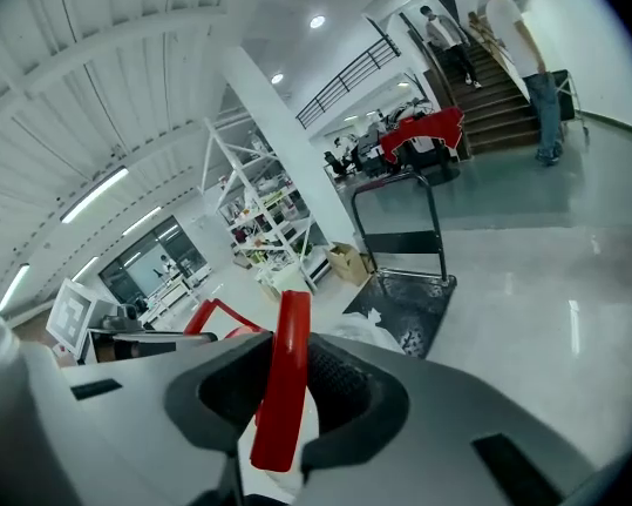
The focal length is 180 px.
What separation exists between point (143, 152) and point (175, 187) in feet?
8.277

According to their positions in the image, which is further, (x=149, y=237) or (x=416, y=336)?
(x=149, y=237)

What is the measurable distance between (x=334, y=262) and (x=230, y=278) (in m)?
3.196

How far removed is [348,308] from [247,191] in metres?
1.472

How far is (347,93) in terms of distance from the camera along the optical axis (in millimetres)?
5268

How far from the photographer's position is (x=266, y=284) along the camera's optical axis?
1910mm

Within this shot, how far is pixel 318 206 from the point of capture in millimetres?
1681

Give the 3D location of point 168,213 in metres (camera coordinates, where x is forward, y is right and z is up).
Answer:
(4.494, -4.729, 1.277)

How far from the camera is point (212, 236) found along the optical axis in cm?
533.0

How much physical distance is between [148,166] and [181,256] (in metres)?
3.596

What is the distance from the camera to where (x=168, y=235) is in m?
4.621

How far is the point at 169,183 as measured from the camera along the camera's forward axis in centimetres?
335.6

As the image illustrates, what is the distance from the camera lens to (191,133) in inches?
80.73

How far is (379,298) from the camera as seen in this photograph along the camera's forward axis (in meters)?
1.160

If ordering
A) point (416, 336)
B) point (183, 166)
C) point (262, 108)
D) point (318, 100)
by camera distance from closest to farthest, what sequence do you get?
point (416, 336) < point (262, 108) < point (183, 166) < point (318, 100)

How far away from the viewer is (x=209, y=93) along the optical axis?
1488 millimetres

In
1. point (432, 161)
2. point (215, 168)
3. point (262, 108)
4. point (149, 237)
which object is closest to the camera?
point (262, 108)

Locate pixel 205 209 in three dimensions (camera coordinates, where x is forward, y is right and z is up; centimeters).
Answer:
(511.6, -363.7, 144.4)

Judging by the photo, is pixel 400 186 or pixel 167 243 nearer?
pixel 400 186

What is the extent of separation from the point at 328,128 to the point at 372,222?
296.93 inches

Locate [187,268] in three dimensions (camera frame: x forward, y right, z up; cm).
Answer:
(505.5, -431.2, -55.3)

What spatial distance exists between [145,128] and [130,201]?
223.7cm

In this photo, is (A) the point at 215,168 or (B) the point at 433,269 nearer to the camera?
(B) the point at 433,269
